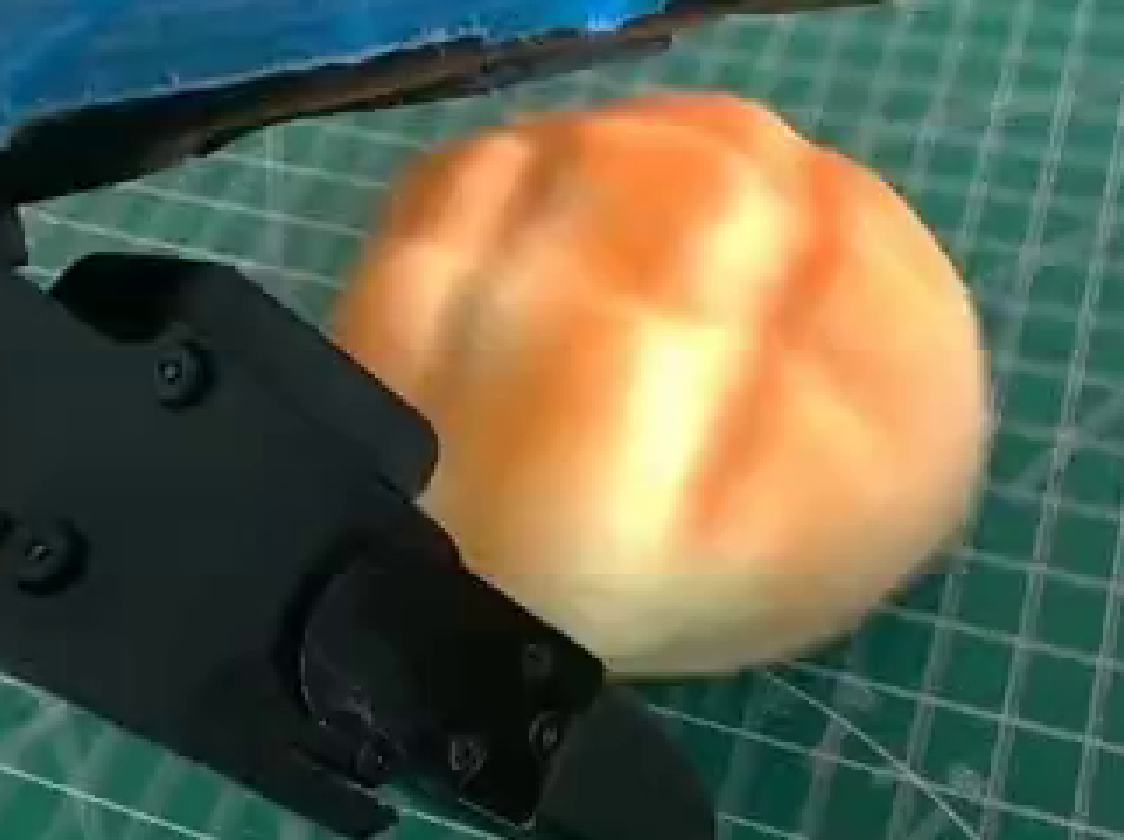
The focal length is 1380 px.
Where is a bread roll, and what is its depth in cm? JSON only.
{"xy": [670, 369], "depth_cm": 14.2}
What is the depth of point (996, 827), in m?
0.15
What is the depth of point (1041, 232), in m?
0.20
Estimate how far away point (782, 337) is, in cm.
14.5
